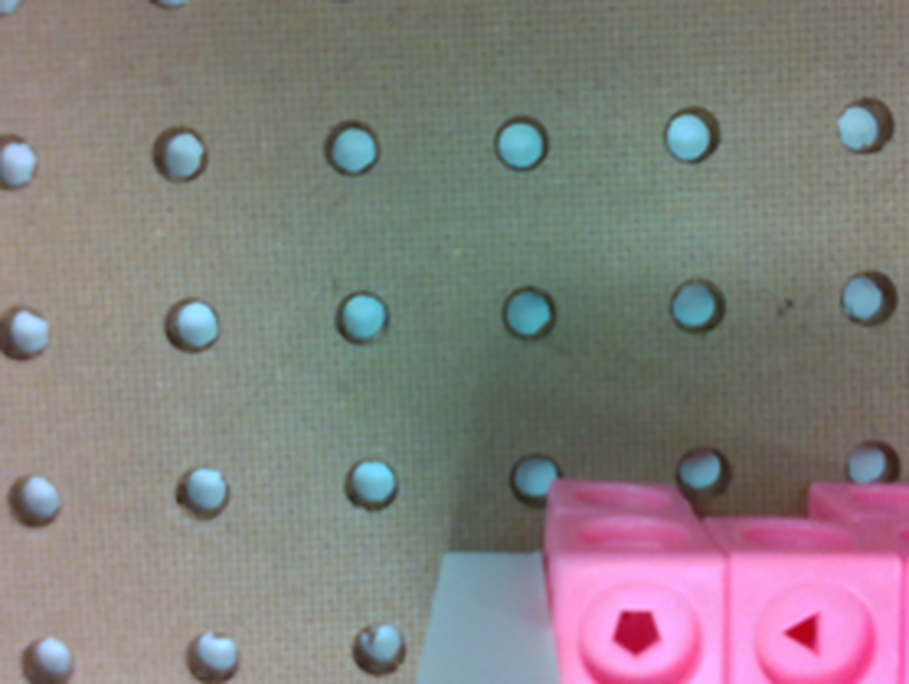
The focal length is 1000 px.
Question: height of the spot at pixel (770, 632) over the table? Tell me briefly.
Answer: It's 39 mm up.

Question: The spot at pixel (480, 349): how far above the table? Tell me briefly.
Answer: It's 0 mm up.

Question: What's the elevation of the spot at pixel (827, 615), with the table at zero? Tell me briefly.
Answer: Its height is 40 mm.

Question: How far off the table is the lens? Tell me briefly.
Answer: The camera is at 150 mm.

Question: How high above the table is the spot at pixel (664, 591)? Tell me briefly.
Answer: It's 40 mm up.

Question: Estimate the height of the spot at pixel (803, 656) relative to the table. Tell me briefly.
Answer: Its height is 40 mm.

